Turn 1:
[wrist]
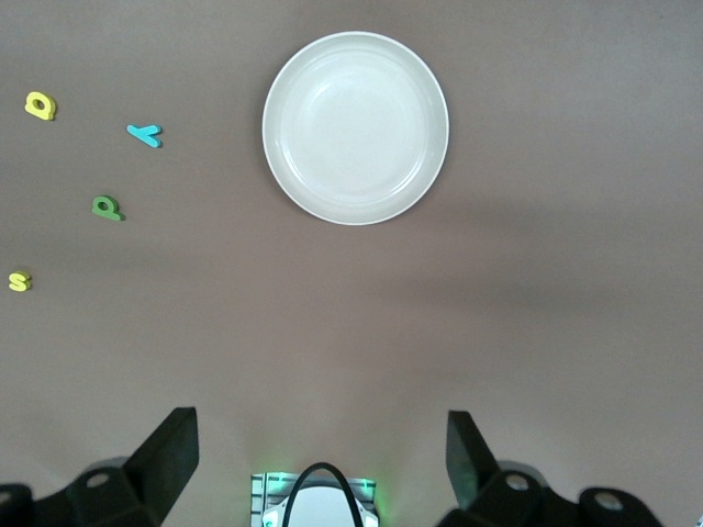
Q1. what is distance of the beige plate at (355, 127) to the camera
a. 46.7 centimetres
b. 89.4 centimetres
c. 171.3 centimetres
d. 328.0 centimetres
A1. a

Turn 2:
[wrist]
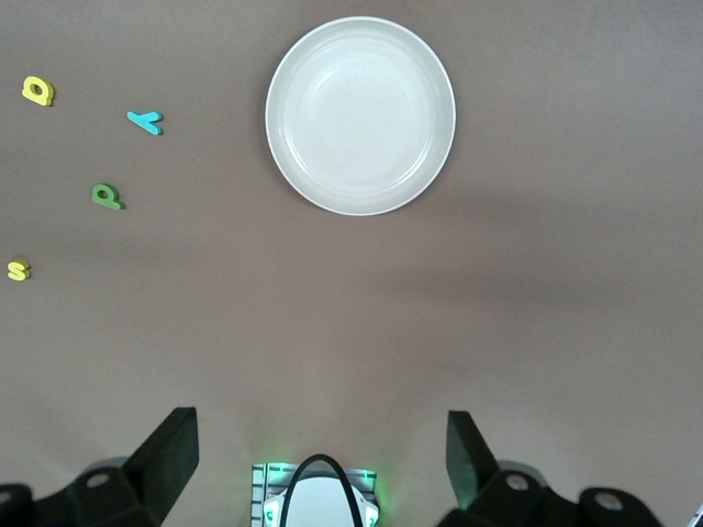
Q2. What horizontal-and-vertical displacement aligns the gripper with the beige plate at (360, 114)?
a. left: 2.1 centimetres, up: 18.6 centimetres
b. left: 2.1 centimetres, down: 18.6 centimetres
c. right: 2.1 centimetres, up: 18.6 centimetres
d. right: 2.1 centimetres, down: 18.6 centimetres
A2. c

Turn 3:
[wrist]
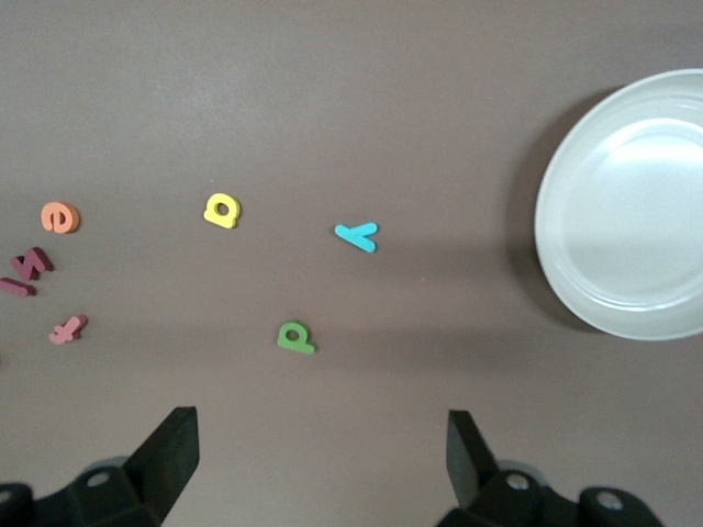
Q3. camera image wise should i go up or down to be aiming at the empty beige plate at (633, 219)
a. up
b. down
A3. a

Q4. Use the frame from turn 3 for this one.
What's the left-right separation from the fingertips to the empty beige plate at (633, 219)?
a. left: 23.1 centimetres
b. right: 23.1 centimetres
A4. b

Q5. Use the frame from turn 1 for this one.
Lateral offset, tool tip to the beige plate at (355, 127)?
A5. Right: 1.5 centimetres

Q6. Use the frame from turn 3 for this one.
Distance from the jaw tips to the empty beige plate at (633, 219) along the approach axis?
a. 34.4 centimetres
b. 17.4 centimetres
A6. b

